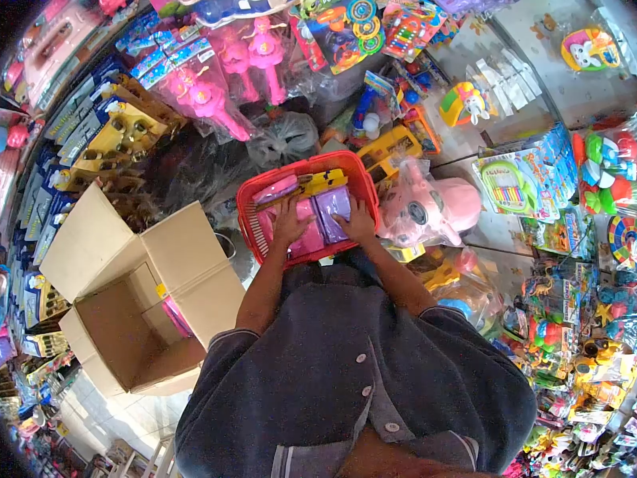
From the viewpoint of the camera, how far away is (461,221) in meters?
0.928

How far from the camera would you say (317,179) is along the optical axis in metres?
0.866

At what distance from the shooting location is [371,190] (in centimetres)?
73.4

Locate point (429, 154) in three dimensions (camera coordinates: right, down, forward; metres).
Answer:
(0.600, -0.468, 1.185)

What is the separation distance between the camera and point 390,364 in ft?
0.767

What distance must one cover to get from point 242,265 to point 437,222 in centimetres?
119.9

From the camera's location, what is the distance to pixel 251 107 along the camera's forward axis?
3.694 feet

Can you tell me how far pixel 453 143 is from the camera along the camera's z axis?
1.042m

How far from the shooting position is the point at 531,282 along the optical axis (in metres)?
0.716

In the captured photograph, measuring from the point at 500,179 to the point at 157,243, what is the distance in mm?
935

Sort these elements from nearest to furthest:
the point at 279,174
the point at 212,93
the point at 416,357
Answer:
the point at 416,357 → the point at 212,93 → the point at 279,174

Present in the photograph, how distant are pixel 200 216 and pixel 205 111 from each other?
0.239 meters

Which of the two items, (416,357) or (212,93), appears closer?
(416,357)

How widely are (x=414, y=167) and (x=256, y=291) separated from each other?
25.50 inches

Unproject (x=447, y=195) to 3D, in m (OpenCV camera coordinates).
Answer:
(0.544, -0.191, 0.927)

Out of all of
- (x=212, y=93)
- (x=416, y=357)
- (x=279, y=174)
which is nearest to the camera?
(x=416, y=357)

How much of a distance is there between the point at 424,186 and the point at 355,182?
0.784 feet

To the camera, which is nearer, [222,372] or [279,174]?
[222,372]

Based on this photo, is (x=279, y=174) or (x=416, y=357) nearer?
(x=416, y=357)

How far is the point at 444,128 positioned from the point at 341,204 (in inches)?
30.47

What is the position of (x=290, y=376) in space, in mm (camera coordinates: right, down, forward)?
(-33, 151, 239)

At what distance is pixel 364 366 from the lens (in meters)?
0.238

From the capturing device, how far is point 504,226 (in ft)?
3.428
